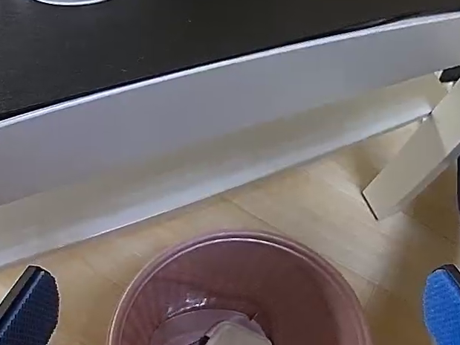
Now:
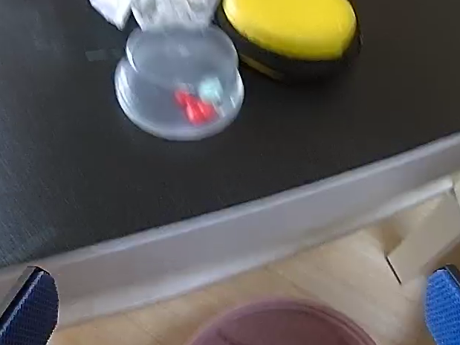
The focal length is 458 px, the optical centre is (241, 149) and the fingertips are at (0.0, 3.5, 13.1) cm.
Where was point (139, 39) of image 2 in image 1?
out of view
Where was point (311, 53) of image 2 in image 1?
out of view
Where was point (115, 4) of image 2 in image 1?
out of view
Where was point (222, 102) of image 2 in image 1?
out of view
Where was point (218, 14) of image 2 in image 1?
out of view
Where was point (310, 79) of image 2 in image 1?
out of view
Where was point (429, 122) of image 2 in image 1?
[387, 2]
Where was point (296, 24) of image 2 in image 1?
out of view
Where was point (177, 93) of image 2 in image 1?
out of view
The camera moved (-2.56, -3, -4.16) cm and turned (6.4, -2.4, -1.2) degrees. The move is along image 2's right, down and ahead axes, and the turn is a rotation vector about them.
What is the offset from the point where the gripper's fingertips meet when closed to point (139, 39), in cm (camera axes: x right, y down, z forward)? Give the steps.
Match in image 1: out of view, so can't triangulate
Depth ≈ 20.2 cm
Right of the camera ≈ -4.7 cm
Down from the camera ≈ -5.0 cm
From the fingertips = (right, down, depth) - fingertips = (-4.7, -5.0, 20.2) - (0.0, 3.5, 13.1) = (-4.7, -8.5, 7.1) cm
Between the fingers? no
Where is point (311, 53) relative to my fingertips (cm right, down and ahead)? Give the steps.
Match in image 1: out of view, so can't triangulate
Depth ≈ 21.6 cm
Right of the camera = (x - centre x) * depth / focal length = (311 - 241) * 21.6 / 458 = 3.3 cm
Down from the camera = (y - centre y) * depth / focal length = (53 - 149) * 21.6 / 458 = -4.5 cm
From the fingertips = (right, down, depth) - fingertips = (3.3, -4.5, 21.6) - (0.0, 3.5, 13.1) = (3.3, -8.0, 8.5) cm
Between the fingers? no
